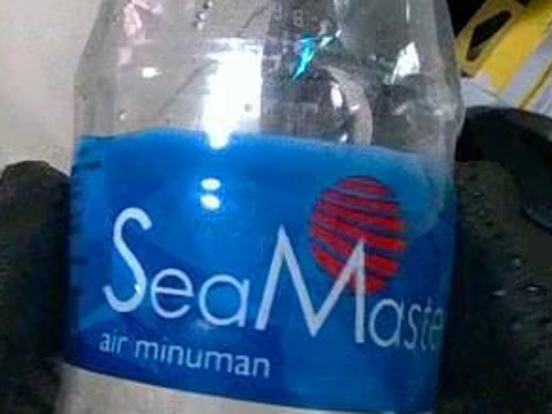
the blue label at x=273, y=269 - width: 2.4 centimeters
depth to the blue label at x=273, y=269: 7.0 centimeters
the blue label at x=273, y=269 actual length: 3.9 centimeters
